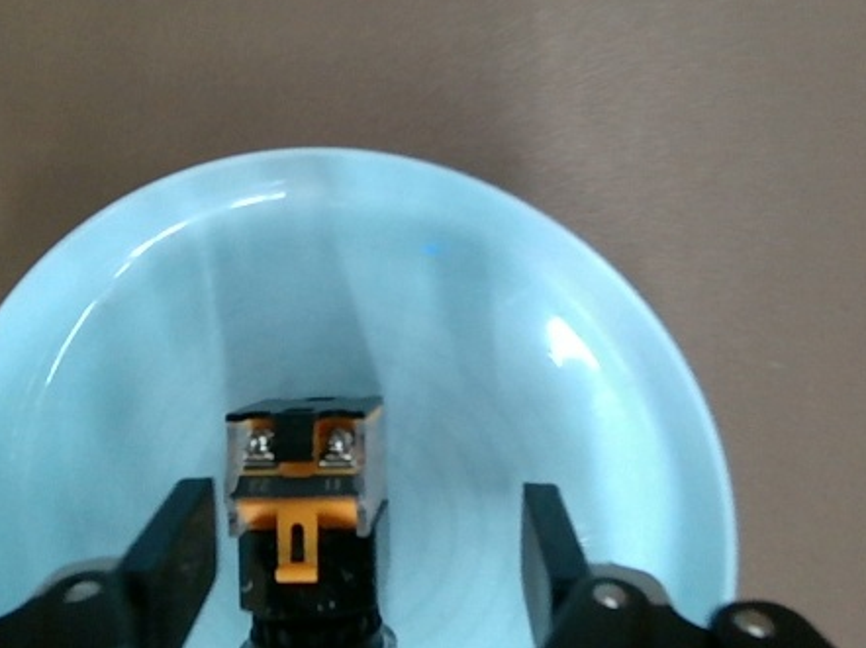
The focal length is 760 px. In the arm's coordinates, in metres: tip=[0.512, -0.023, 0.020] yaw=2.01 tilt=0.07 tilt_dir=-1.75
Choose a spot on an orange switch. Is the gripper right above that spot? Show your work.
Orange switch: at (308, 515)
Going straight down, the gripper lands at: (374, 519)
Gap right in the image ≈ -0.011 m
Gap up in the image ≈ 0.006 m
Image right, in the arm's axes = (cos(yaw), sin(yaw)) = (cos(2.01), sin(2.01)) = (-0.425, 0.905)
Image up, in the arm's axes = (-sin(yaw), cos(yaw)) = (-0.905, -0.425)
Move = gap right × image right + gap up × image up = -0.011 × (-0.425, 0.905) + 0.006 × (-0.905, -0.425) = (-0.001, -0.013) m
Goal = tip + move = (0.512, -0.023) + (-0.001, -0.013) = (0.511, -0.036) m
Distance to move = √((-0.001)² + (-0.013)²) = 0.013 m
Lined up (within 0.02 m)? 0.013 < 0.02, so yes
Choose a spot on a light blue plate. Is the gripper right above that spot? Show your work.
Light blue plate: at (439, 339)
Going straight down, the gripper lands at: (374, 519)
Gap right in the image ≈ 0.013 m
Gap up in the image ≈ 0.036 m
Image right, in the arm's axes = (cos(yaw), sin(yaw)) = (cos(2.01), sin(2.01)) = (-0.425, 0.905)
Image up, in the arm's axes = (-sin(yaw), cos(yaw)) = (-0.905, -0.425)
Move = gap right × image right + gap up × image up = 0.013 × (-0.425, 0.905) + 0.036 × (-0.905, -0.425) = (-0.038, -0.004) m
Goal = tip + move = (0.512, -0.023) + (-0.038, -0.004) = (0.474, -0.027) m
Distance to move = √((-0.038)² + (-0.004)²) = 0.038 m
Lined up (within 0.02 m)? 0.038 ≥ 0.02, so no
